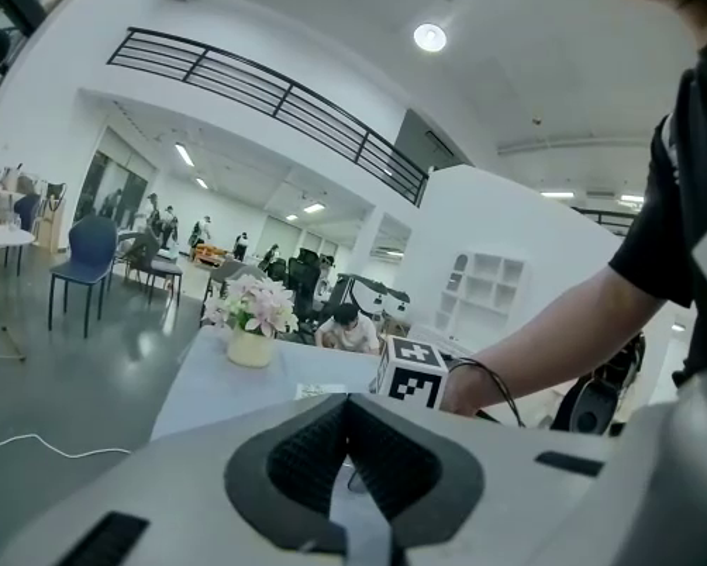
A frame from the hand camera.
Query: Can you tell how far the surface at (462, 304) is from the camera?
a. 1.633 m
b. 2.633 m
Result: b
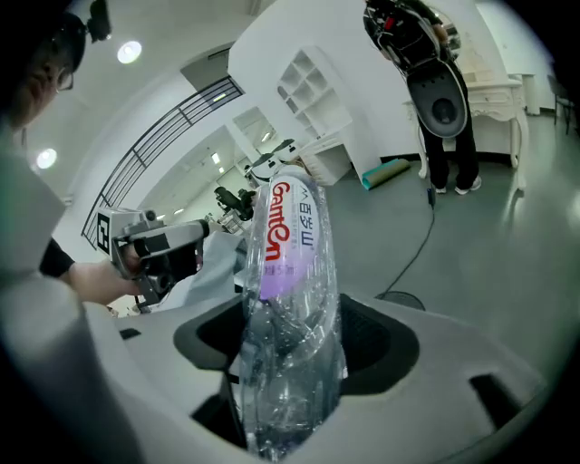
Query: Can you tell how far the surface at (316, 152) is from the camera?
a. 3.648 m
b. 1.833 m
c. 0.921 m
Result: b
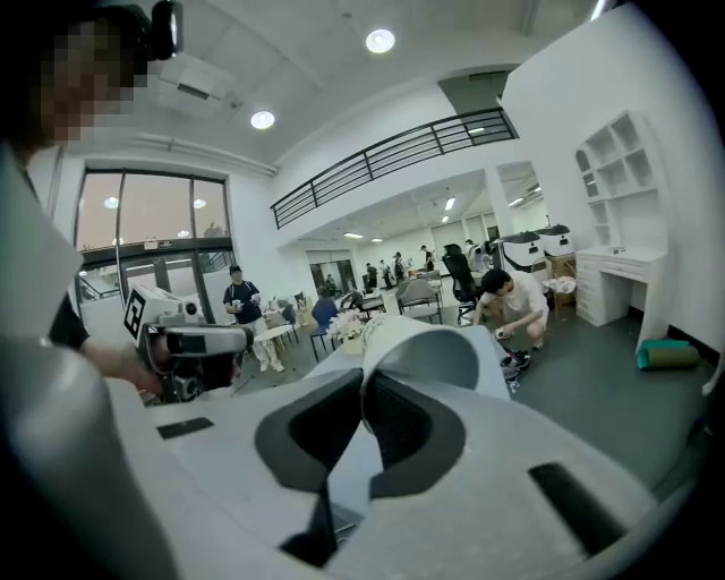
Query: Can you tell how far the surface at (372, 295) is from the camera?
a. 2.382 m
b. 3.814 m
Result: b
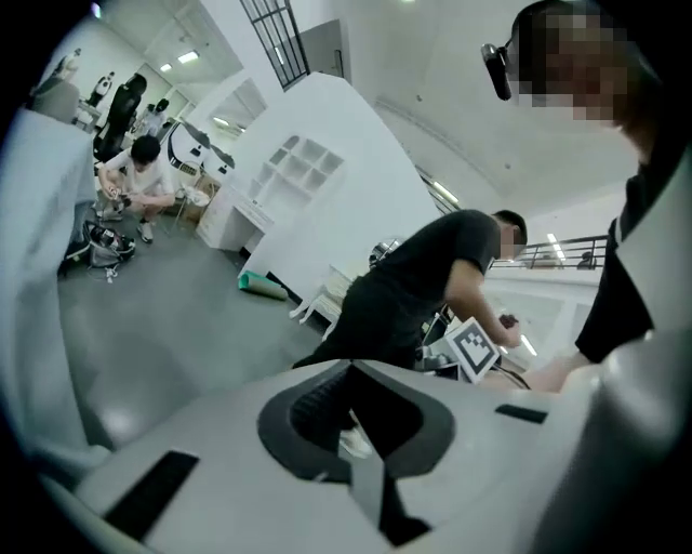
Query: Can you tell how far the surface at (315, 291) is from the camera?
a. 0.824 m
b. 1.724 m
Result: b
